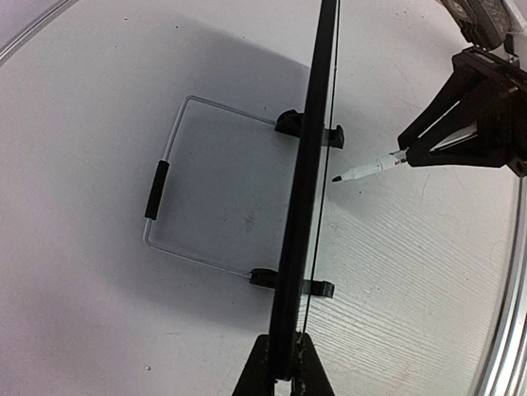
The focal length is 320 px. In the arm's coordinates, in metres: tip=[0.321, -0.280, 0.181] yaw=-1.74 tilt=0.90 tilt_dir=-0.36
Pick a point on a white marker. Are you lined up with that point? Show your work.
White marker: at (392, 160)
Spot straight below the gripper: (237, 328)
Offset right in the picture ≈ 0.089 m
Offset up in the picture ≈ 0.110 m
Picture right, in the arm's axes = (cos(yaw), sin(yaw)) = (cos(-1.74), sin(-1.74)) = (-0.168, -0.986)
Picture up, in the arm's axes = (-sin(yaw), cos(yaw)) = (0.986, -0.168)
Move = offset right × picture right + offset up × picture up = 0.089 × (-0.168, -0.986) + 0.110 × (0.986, -0.168) = (0.094, -0.106) m
New position = tip + move = (0.321, -0.280) + (0.094, -0.106) = (0.415, -0.386) m
Length of the move = √(0.094² + (-0.106)²) = 0.142 m
Lined up (within 0.02 m)? 0.142 ≥ 0.02, so no
